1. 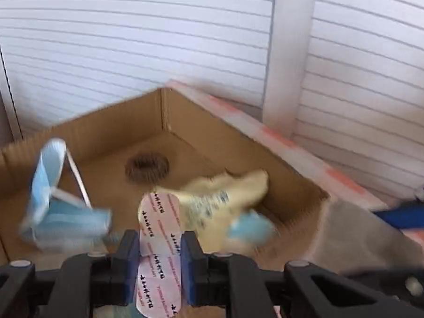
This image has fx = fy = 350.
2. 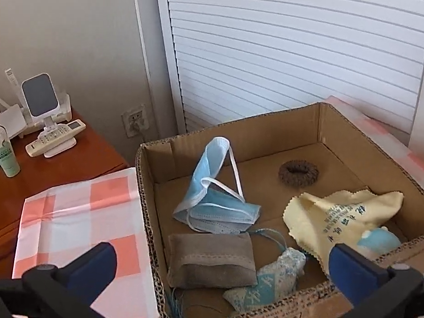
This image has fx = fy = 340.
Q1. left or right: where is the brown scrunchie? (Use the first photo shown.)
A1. left

